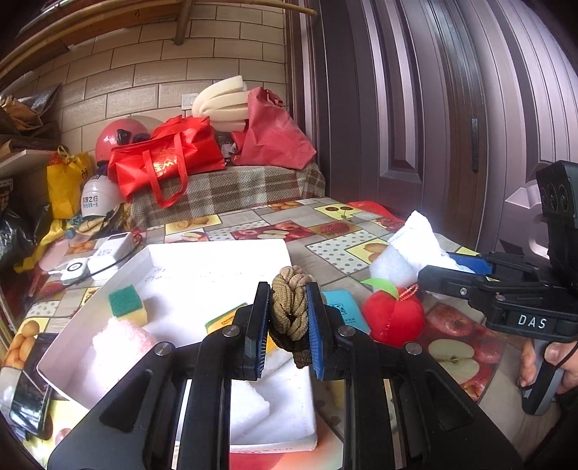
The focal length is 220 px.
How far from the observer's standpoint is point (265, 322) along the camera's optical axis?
0.286 ft

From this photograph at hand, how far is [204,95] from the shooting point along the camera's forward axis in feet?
2.202

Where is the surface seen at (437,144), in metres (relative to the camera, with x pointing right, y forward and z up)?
(0.504, 0.568, 0.304)

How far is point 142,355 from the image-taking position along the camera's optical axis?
0.434 feet

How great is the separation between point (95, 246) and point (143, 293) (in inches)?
13.17

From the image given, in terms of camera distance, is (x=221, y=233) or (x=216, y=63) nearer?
(x=221, y=233)

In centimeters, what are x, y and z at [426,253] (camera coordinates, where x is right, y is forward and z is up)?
(10.6, 14.4, -1.3)

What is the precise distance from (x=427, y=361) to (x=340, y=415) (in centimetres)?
11.7

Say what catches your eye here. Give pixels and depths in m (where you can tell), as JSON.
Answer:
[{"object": "green-and-yellow sponge", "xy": [127, 303], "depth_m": 0.205}, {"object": "white box", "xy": [216, 253], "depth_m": 0.349}, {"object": "pink puff", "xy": [120, 338], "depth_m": 0.137}, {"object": "red plush apple", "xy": [393, 313], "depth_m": 0.177}, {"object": "teal tissue pack", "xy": [341, 303]}, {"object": "brown braided band", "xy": [290, 307]}]

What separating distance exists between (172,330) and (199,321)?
0.115 ft

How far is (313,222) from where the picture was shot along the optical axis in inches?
21.87

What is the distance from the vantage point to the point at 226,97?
69.3 cm

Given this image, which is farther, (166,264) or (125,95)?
(125,95)

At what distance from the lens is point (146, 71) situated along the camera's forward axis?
682mm

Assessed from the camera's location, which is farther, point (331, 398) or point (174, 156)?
point (174, 156)

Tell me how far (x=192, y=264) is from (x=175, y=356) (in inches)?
12.18

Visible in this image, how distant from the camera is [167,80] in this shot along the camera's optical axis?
755 mm

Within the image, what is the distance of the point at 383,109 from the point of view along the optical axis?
744 mm
